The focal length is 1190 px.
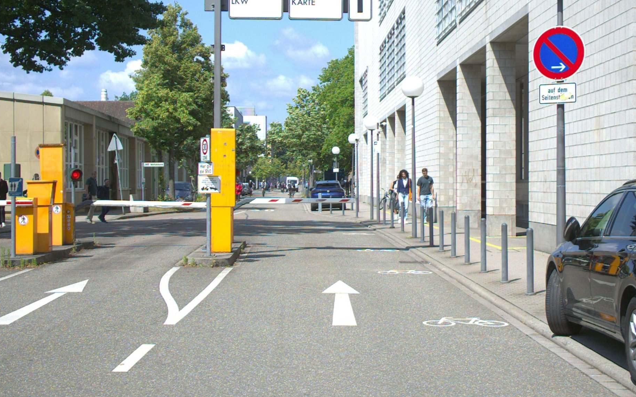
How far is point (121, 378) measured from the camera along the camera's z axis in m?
8.90

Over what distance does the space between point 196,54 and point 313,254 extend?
42.8m

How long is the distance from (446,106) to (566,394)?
31.7 meters

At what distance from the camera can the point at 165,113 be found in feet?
195

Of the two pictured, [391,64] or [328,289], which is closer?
[328,289]

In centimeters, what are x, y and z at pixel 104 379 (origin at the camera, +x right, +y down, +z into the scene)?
(-160, 134, 886)

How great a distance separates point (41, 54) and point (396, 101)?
89.8 ft

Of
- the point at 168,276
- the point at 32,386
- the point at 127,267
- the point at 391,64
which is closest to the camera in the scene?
the point at 32,386

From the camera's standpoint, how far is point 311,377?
8.90m

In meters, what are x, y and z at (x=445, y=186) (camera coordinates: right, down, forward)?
(4.34, -0.41, 40.31)

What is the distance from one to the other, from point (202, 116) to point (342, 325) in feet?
161

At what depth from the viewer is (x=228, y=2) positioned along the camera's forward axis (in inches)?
884

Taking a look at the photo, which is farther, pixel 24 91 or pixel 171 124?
pixel 171 124

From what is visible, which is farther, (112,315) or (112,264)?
(112,264)

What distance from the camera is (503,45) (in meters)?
29.0

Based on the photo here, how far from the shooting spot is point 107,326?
11.9 m

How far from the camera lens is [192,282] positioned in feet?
54.9

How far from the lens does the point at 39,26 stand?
122ft

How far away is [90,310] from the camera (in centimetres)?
1330

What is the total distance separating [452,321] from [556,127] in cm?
1048

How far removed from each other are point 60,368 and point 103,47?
2799 centimetres

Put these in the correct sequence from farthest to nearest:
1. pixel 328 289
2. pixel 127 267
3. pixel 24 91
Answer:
pixel 24 91, pixel 127 267, pixel 328 289

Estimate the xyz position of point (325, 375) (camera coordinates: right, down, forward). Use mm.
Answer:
(54, 1353, 9146)
